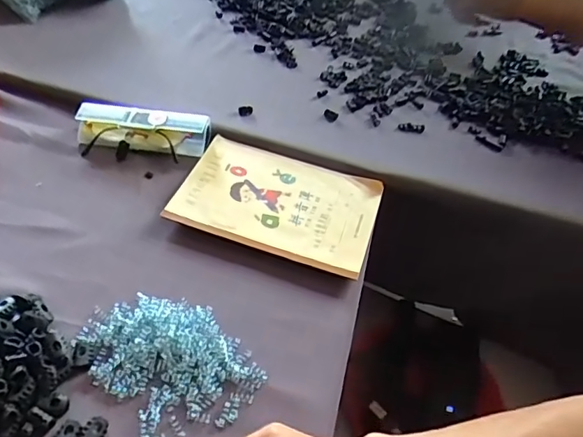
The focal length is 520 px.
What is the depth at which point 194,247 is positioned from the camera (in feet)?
1.70

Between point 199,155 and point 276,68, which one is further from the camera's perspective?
point 276,68

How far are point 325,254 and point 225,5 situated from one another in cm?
54.4

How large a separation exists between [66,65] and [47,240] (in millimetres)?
325

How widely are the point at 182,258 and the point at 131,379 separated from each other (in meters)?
0.13

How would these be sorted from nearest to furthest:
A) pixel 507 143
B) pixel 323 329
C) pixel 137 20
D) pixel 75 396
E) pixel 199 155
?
pixel 75 396 → pixel 323 329 → pixel 199 155 → pixel 507 143 → pixel 137 20

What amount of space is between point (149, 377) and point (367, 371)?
1.677ft

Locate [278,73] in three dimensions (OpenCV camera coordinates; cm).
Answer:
(-1.9, -20.9, 74.1)

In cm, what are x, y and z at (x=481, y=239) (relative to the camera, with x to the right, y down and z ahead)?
(22.7, 2.4, 62.9)

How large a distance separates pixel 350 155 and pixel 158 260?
0.27m

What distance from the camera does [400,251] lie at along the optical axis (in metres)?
0.68

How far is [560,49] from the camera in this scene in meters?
0.91

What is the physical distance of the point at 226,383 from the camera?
0.43m

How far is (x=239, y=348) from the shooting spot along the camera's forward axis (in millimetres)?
450

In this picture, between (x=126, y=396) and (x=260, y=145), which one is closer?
(x=126, y=396)

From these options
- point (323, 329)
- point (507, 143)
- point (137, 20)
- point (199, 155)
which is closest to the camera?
point (323, 329)

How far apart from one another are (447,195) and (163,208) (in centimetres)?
32.2

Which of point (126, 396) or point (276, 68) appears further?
point (276, 68)

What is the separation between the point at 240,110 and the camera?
2.172ft

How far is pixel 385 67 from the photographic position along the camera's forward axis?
770 millimetres

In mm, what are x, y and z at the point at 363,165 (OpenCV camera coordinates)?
(87, -65, 630)

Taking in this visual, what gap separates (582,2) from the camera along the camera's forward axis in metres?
0.70

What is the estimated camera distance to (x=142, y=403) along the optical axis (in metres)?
0.41
